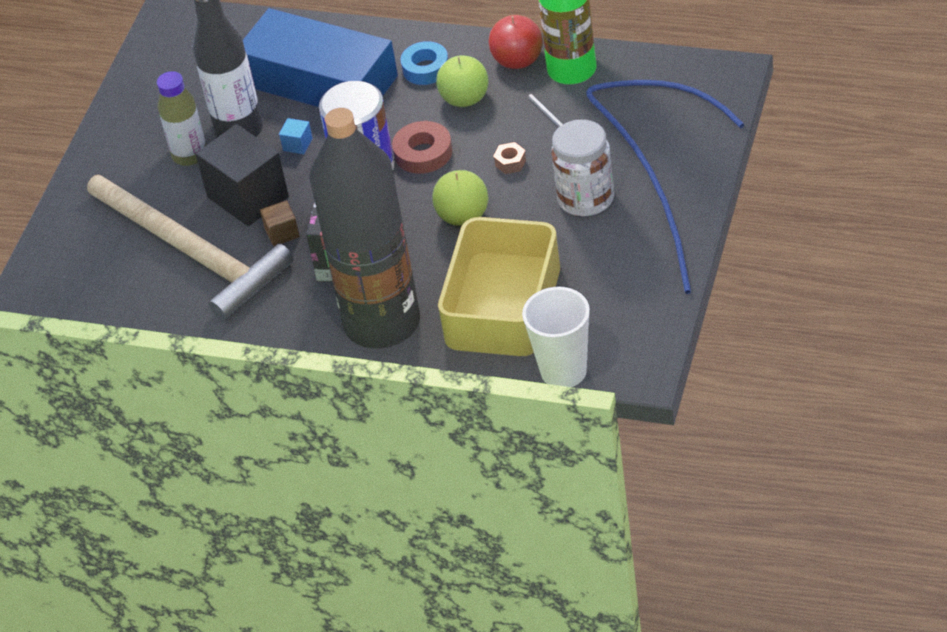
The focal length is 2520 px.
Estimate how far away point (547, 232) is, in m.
2.818
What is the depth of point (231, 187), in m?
2.910
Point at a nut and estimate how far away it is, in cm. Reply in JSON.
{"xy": [507, 153], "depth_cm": 296.8}
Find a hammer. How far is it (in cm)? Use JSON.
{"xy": [197, 249], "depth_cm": 289.6}
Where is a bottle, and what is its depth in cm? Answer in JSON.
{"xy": [363, 235], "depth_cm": 266.0}
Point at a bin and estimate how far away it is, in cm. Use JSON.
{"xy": [496, 283], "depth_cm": 283.4}
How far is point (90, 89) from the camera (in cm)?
441.6
